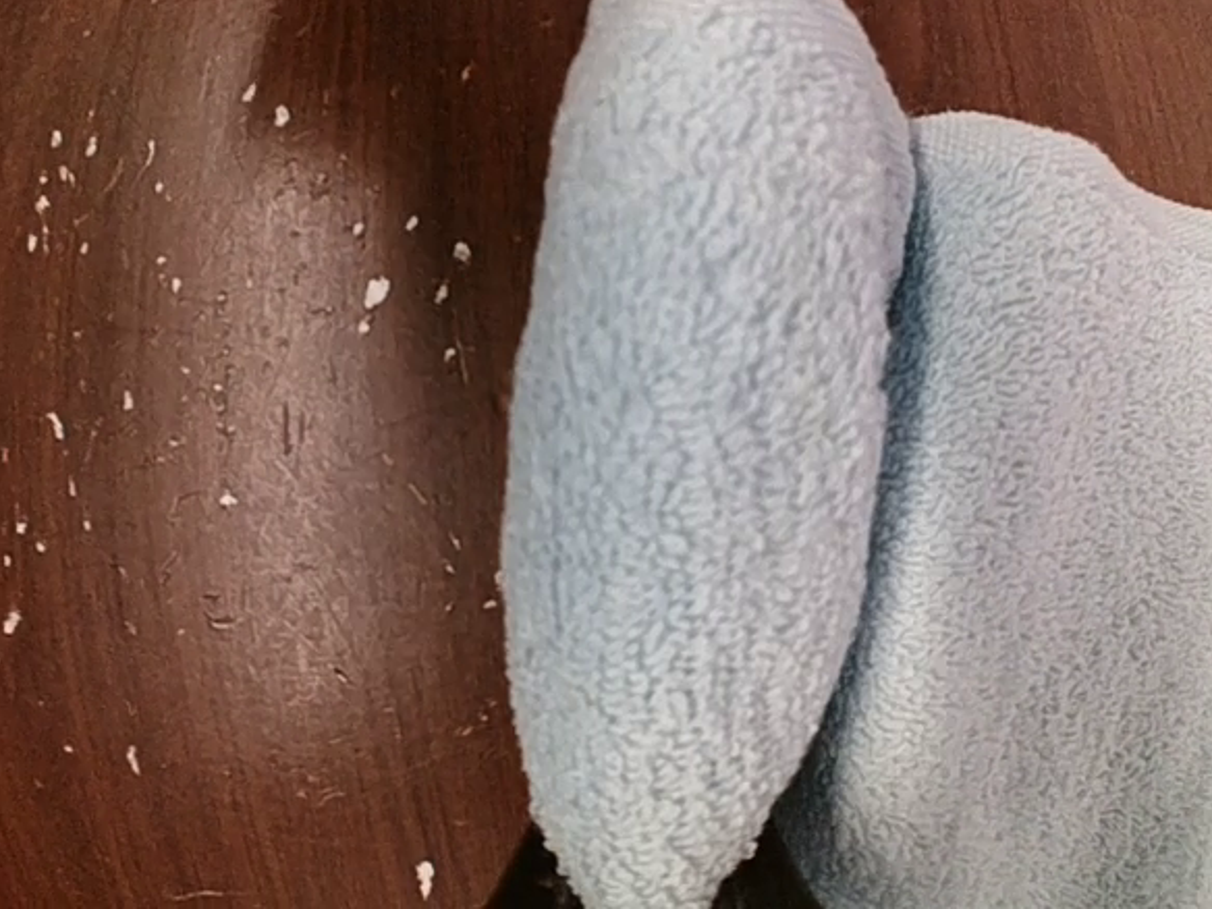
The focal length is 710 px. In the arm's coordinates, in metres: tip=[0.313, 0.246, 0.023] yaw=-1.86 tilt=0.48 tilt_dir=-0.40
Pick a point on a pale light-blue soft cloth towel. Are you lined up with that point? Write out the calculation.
Pale light-blue soft cloth towel: at (1038, 561)
Going straight down, the gripper lands at: (652, 783)
Error right in the image ≈ 0.062 m
Error up in the image ≈ 0.029 m
Image right, in the arm's axes = (cos(yaw), sin(yaw)) = (cos(-1.86), sin(-1.86)) = (-0.285, -0.958)
Image up, in the arm's axes = (-sin(yaw), cos(yaw)) = (0.958, -0.285)
Move = error right × image right + error up × image up = 0.062 × (-0.285, -0.958) + 0.029 × (0.958, -0.285) = (0.010, -0.068) m
New position = tip + move = (0.313, 0.246) + (0.010, -0.068) = (0.323, 0.178) m
Distance to move = √(0.010² + (-0.068)²) = 0.069 m
Lined up (within 0.02 m)? 0.069 ≥ 0.02, so no
